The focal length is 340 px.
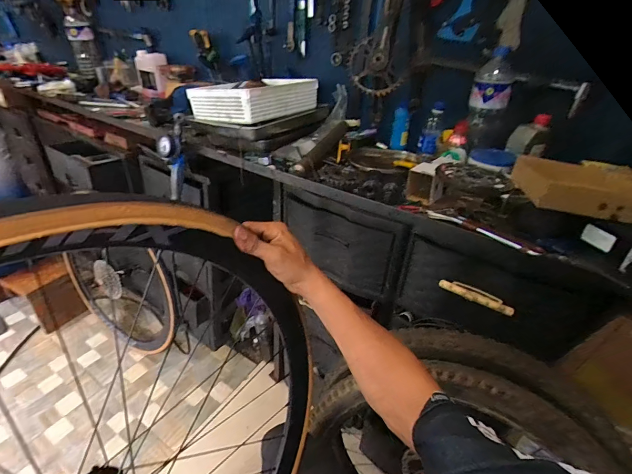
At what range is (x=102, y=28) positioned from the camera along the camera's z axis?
4.899 ft

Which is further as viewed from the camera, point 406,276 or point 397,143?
point 397,143

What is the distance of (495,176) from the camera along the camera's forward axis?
73.0 centimetres

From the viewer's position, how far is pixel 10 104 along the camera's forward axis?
1.56 metres

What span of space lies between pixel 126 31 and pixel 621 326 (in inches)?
74.20

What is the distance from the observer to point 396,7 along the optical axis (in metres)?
0.72

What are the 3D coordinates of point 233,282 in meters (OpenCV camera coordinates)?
(-0.336, 0.185, 1.385)

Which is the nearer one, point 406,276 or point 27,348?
point 406,276

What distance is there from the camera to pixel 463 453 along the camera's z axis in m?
0.32

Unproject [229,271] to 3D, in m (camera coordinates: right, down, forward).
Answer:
(-0.350, 0.139, 1.379)

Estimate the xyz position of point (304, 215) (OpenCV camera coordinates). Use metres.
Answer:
(-0.029, -0.056, 0.868)

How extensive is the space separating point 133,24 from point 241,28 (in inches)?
22.76

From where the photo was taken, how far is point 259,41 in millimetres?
1149

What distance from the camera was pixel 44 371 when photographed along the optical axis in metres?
1.28

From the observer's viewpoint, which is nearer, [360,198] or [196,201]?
[360,198]

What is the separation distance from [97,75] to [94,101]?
0.42 m

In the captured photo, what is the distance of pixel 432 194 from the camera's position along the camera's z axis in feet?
2.47

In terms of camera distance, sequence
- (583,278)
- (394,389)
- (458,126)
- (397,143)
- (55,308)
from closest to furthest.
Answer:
(394,389)
(583,278)
(458,126)
(397,143)
(55,308)

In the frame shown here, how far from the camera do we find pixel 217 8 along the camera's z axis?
1228mm

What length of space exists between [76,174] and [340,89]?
95.5cm

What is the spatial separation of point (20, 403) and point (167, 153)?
41.00 inches

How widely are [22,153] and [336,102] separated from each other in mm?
1670

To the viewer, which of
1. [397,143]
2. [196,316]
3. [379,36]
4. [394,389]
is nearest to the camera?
[394,389]
